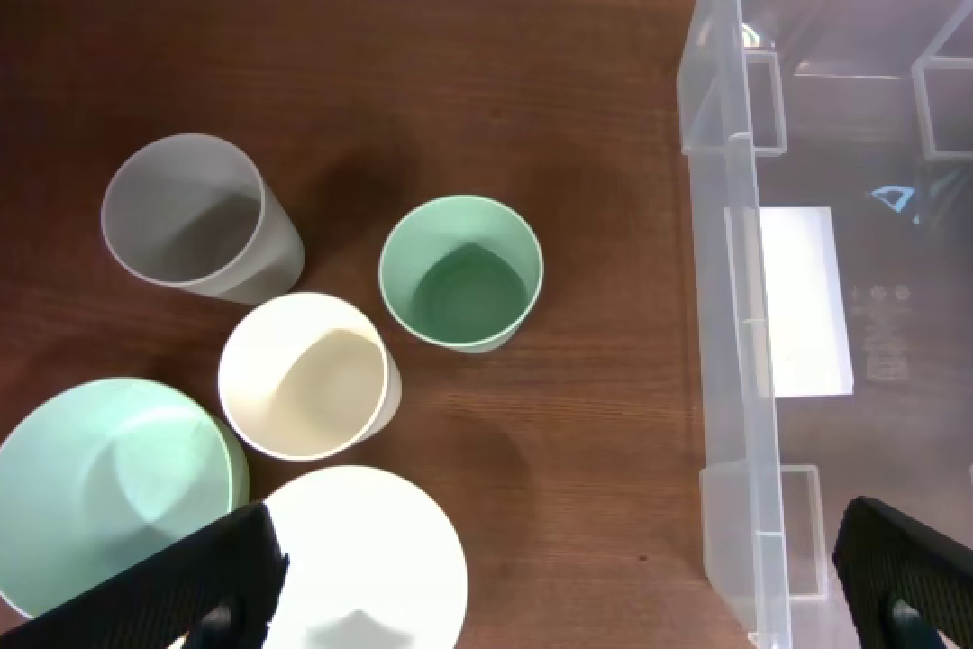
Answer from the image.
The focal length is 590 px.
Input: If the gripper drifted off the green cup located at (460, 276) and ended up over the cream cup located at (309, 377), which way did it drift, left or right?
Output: left
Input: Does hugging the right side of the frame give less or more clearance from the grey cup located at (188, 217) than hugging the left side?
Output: more
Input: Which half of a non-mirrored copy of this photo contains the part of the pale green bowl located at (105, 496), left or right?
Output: left
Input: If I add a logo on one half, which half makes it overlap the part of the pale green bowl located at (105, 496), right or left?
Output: left
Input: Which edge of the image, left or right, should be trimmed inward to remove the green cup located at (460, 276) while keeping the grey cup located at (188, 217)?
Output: right
